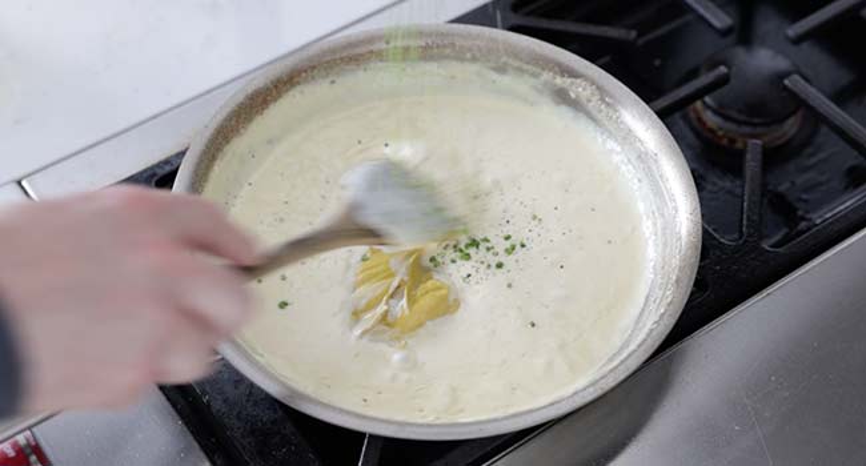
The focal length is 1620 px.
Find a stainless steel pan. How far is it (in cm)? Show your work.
Location: (594, 101)
Edge pixels: (207, 129), (698, 249)
Apparent size = √((698 - 207)² + (249 - 129)²) = 505 px
Physical size ≈ 30.6 cm
Distance from the camera = focal length × physical size / apparent size = 1620 × 30.6 / 505 = 98.2 cm
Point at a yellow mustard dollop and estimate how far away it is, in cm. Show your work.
Location: (400, 292)
Edge pixels: (355, 280), (458, 308)
Apparent size = √((458 - 355)² + (308 - 280)²) = 107 px
Physical size ≈ 6.2 cm
Distance from the camera = focal length × physical size / apparent size = 1620 × 6.2 / 107 = 93.9 cm
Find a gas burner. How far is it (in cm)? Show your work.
Location: (749, 100)
Edge pixels: (714, 141), (784, 57)
Apparent size = √((784 - 714)² + (141 - 57)²) = 109 px
Physical size ≈ 7.1 cm
Distance from the camera = focal length × physical size / apparent size = 1620 × 7.1 / 109 = 105.5 cm
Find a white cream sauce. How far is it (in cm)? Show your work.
Location: (488, 187)
Edge pixels: (212, 175), (640, 298)
Apparent size = √((640 - 212)² + (298 - 175)²) = 445 px
Physical size ≈ 27.2 cm
Distance from the camera = focal length × physical size / apparent size = 1620 × 27.2 / 445 = 99.0 cm
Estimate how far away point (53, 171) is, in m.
0.993
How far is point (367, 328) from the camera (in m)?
0.930
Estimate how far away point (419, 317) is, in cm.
93.0
